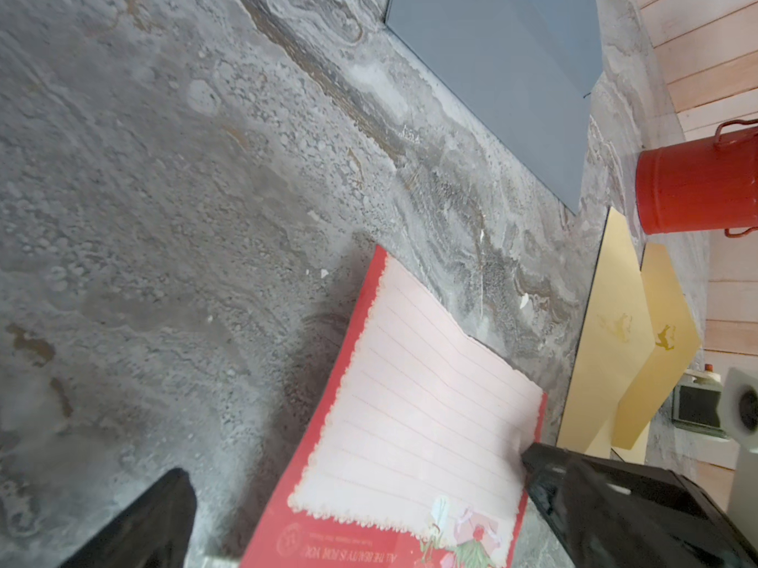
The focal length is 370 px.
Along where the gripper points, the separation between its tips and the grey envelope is 0.207 metres.
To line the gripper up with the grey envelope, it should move 0.070 metres right and 0.120 metres up.
